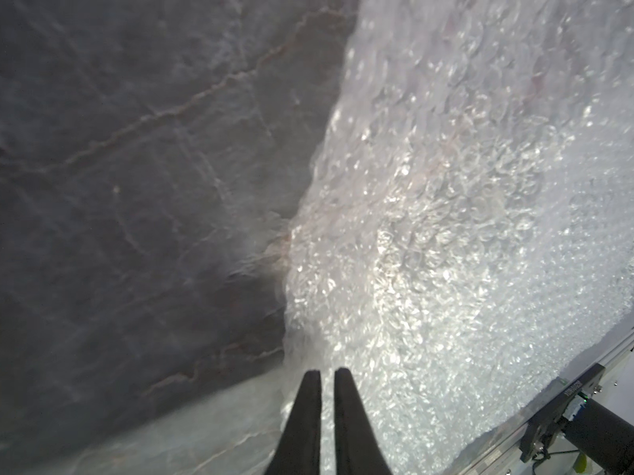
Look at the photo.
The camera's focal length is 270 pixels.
<question>Between point (302, 285) and point (245, 215), how far is it? (in m)</question>
<answer>0.032 metres.</answer>
<question>Kindly provide the distance between point (454, 48) and point (201, 181). (in m)</question>
<answer>0.081 metres.</answer>
<question>Judge whether point (302, 285) lies more than 0.2 metres away from the camera.</question>
<answer>No.</answer>
<question>depth of point (454, 48)
(in m)</question>
<answer>0.078 metres.</answer>
